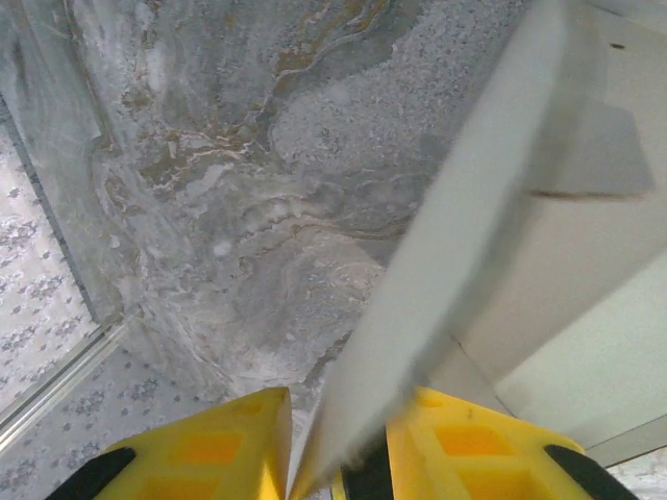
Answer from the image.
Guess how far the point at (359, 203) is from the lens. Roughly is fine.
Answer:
about 0.26 meters
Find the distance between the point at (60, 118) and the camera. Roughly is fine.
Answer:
about 0.36 meters
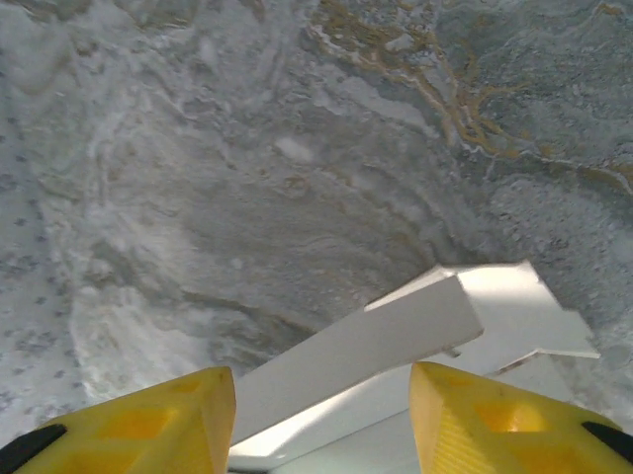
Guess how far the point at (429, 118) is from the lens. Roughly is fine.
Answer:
about 0.22 meters
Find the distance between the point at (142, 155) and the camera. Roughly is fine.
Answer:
about 0.37 meters
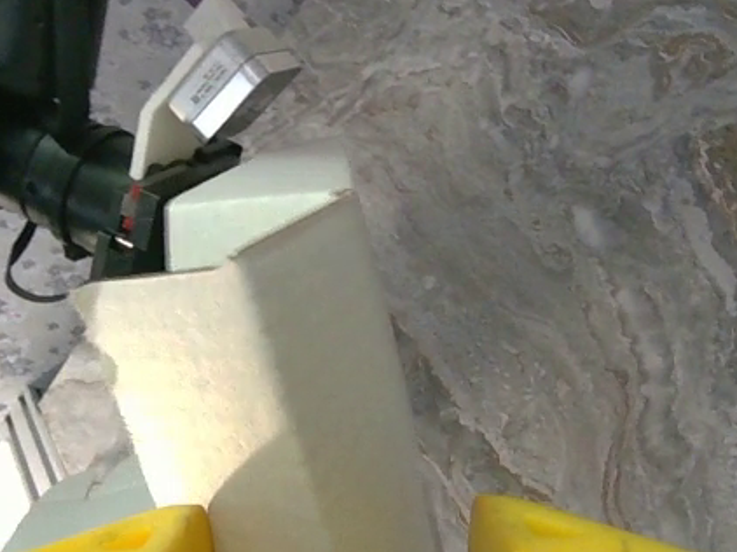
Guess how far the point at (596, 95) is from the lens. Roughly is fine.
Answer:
about 0.46 meters
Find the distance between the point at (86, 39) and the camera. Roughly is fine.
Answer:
about 0.28 meters
